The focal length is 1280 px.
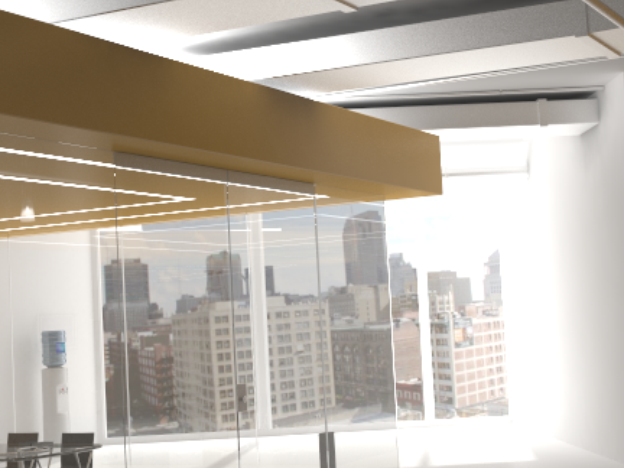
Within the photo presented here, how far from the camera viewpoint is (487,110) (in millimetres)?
15486

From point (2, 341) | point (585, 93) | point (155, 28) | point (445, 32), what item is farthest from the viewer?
point (585, 93)

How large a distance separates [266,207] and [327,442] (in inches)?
101

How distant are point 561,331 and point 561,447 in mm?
1641

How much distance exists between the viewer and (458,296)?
2225 cm

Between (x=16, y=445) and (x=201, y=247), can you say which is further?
(x=201, y=247)

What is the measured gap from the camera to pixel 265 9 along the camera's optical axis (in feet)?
30.4

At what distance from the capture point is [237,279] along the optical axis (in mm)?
11793

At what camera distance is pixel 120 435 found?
10.0 metres

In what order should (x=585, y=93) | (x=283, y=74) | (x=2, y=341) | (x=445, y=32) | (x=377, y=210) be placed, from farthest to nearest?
(x=585, y=93)
(x=377, y=210)
(x=283, y=74)
(x=445, y=32)
(x=2, y=341)

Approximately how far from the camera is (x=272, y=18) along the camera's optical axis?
9.53 m

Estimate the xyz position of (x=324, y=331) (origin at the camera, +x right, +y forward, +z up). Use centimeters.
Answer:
(13, 1321, -101)

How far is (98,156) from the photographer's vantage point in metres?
10.1

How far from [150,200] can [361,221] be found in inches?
158

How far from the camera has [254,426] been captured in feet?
38.9

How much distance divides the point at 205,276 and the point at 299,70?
2007 millimetres

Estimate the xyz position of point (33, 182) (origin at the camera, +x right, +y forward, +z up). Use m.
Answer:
(-2.02, 9.35, 0.37)

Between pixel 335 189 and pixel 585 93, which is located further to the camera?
pixel 585 93

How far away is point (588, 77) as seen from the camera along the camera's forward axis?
48.1 feet

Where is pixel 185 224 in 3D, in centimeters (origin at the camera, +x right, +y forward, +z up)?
(-109, 1109, 8)

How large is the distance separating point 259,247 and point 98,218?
248cm

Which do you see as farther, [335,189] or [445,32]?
[335,189]

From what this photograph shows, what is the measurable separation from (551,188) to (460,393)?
5.20 metres
